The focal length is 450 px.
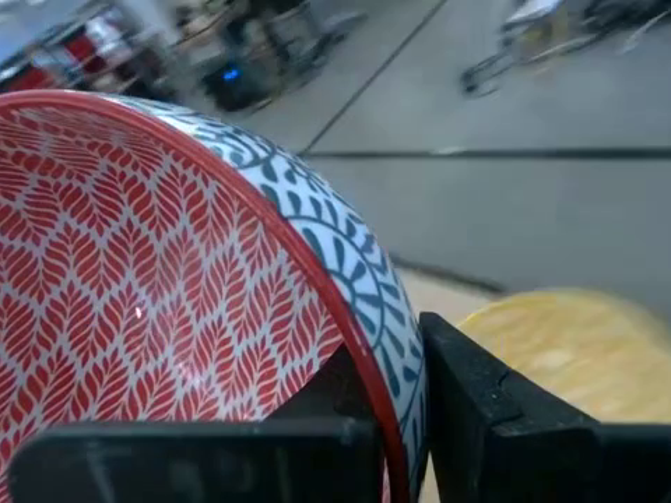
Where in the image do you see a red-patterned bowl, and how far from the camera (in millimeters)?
(147, 266), 141 millimeters

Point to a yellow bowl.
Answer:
(579, 348)

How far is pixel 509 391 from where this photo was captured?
0.211 feet

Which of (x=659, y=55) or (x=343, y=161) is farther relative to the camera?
(x=343, y=161)

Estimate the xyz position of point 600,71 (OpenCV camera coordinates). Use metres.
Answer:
(1.298, -0.881, 2.134)

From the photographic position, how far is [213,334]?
0.140 meters

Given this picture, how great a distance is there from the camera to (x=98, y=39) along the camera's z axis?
4.135 meters

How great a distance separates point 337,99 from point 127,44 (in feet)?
6.660

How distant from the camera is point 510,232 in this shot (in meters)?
1.731

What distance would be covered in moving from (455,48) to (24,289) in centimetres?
359.6

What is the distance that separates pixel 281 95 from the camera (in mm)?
4743

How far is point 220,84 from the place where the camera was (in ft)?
14.897

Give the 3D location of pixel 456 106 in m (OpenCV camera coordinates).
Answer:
(0.726, -0.865, 2.670)

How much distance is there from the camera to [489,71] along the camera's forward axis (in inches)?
108.46

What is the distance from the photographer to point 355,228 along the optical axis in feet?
0.279

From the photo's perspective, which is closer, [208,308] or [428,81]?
[208,308]

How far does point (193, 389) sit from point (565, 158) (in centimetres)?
203.4

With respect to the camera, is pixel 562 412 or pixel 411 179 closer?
pixel 562 412

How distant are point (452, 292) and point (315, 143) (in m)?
3.186
